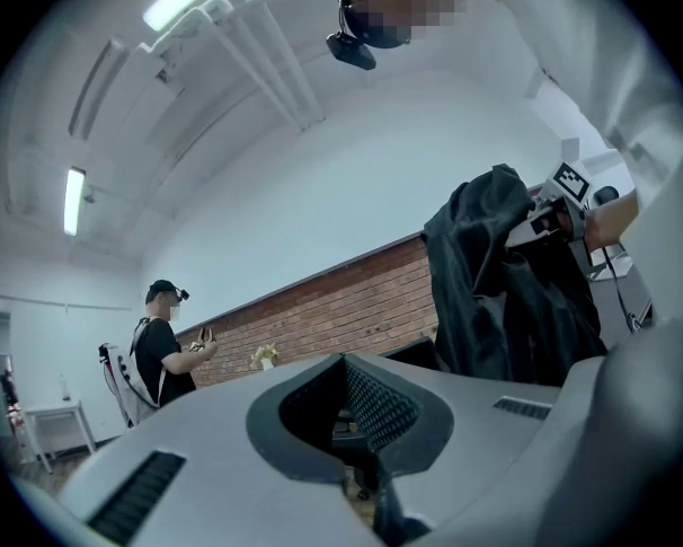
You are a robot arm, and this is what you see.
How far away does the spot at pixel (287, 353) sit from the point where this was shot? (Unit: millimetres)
Somewhere near 1195 mm.

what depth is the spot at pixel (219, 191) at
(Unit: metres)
Around 1.545 m.

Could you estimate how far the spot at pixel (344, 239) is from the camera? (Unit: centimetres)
About 106.6 cm.

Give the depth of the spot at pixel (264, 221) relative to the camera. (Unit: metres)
Somewhere near 1.271 m.

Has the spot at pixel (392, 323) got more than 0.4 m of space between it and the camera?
Yep.

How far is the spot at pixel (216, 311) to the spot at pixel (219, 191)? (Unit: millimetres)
1314 mm or so.

